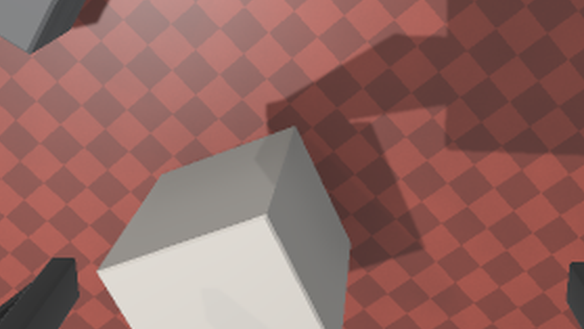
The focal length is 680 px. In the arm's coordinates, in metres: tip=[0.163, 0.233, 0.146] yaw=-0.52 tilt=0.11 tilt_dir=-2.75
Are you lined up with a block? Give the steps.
Block: at (233, 269)
Where the gripper would land: (344, 131)
Error right in the picture ≈ -0.026 m
Error up in the picture ≈ -0.015 m
Picture right, in the arm's axes = (cos(yaw), sin(yaw)) = (cos(-0.52), sin(-0.52)) = (0.868, -0.497)
Picture up, in the arm's axes = (-sin(yaw), cos(yaw)) = (0.497, 0.868)
Move = error right × picture right + error up × picture up = -0.026 × (0.868, -0.497) + (-0.015) × (0.497, 0.868) = (-0.030, 0.000) m
Target = tip + move = (0.163, 0.233) + (-0.030, 0.000) = (0.133, 0.233) m
Length of the move = √((-0.030)² + 0.000²) = 0.030 m
Lined up (within 0.02 m)? 0.030 ≥ 0.02, so no
